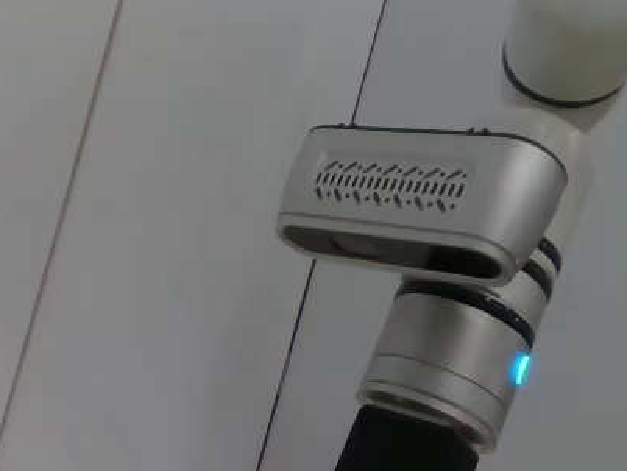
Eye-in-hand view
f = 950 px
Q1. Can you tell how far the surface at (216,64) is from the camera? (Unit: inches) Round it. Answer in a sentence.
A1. The distance from the camera to the surface at (216,64) is 29 in.

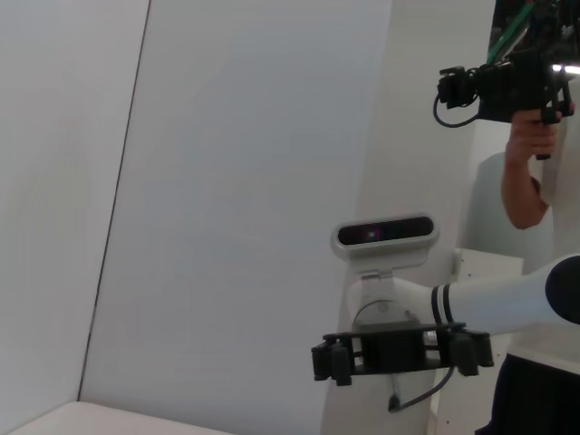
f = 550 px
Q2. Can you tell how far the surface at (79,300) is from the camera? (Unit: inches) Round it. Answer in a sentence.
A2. The distance from the camera to the surface at (79,300) is 33 in.

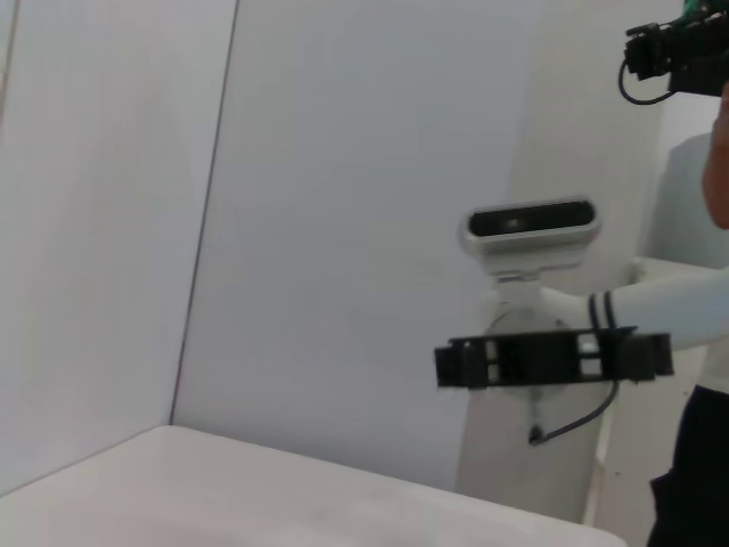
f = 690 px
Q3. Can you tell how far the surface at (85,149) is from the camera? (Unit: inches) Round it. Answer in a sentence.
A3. The distance from the camera to the surface at (85,149) is 25 in.

